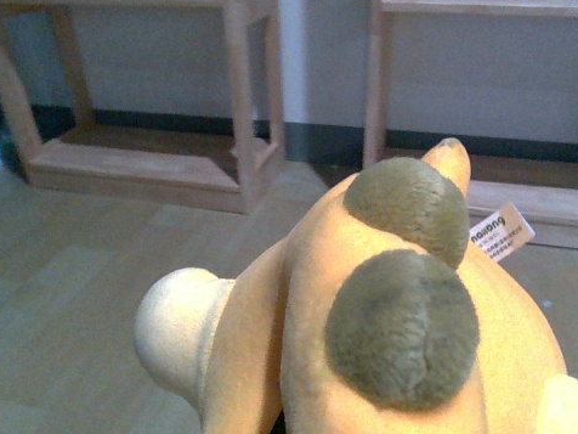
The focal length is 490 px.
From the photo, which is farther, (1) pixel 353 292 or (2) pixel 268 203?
(2) pixel 268 203

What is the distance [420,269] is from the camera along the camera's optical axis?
64 millimetres

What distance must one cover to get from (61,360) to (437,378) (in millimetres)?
850

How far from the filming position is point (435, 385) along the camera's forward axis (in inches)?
2.33

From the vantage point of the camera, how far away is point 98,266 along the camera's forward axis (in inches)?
38.47

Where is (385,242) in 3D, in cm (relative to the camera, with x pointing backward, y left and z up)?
(-7.6, -1.5, -0.4)

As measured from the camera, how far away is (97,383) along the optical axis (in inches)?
29.23

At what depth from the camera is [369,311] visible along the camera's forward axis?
6.2 centimetres

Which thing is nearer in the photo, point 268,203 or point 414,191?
point 414,191

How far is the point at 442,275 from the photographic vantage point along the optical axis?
65 mm

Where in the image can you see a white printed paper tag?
(499,232)

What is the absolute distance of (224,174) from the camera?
1.18 meters

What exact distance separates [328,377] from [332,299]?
1.1 cm

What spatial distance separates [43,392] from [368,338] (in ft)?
2.67

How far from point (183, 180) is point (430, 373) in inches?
45.05

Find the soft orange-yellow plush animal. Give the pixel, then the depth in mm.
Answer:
(327, 282), 72 mm

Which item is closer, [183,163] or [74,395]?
[74,395]

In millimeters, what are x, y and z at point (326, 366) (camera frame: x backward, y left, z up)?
(-65, -5, -20)

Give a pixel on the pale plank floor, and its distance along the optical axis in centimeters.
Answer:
(37, 296), 91.6 centimeters

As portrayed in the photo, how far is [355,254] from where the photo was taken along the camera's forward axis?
0.07 m
